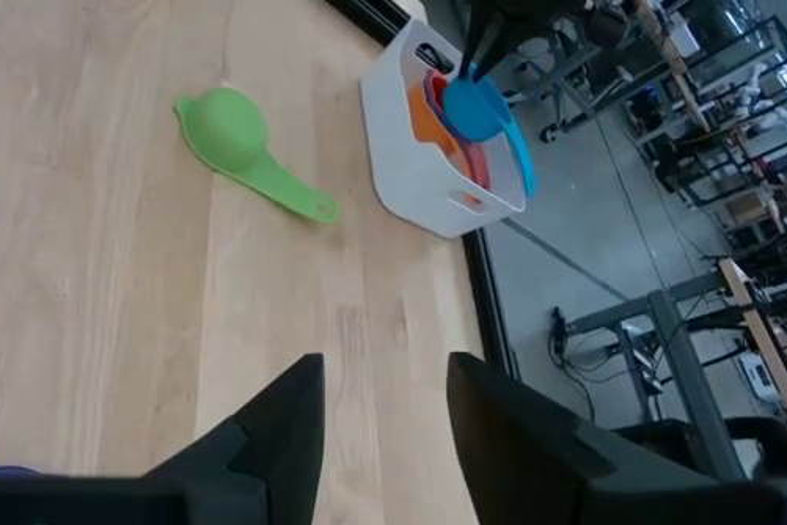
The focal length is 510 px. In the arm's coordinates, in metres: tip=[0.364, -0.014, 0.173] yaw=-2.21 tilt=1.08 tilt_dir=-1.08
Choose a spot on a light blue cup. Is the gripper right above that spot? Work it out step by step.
Light blue cup: pixel (478, 110)
Spot straight below the gripper: (108, 494)
Gap right in the picture ≈ 0.228 m
Gap up in the picture ≈ 0.354 m
Picture right, in the arm's axes = (cos(yaw), sin(yaw)) = (cos(-2.21), sin(-2.21)) = (-0.597, -0.803)
Picture up, in the arm's axes = (-sin(yaw), cos(yaw)) = (0.803, -0.597)
Move = gap right * picture right + gap up * picture up = 0.228 * (-0.597, -0.803) + 0.354 * (0.803, -0.597) = (0.148, -0.394) m
New position = tip + move = (0.364, -0.014) + (0.148, -0.394) = (0.512, -0.408) m
Length of the move = sqrt(0.148^2 + (-0.394)^2) = 0.421 m
Lined up (within 0.02 m)? 0.421 >= 0.02, so no
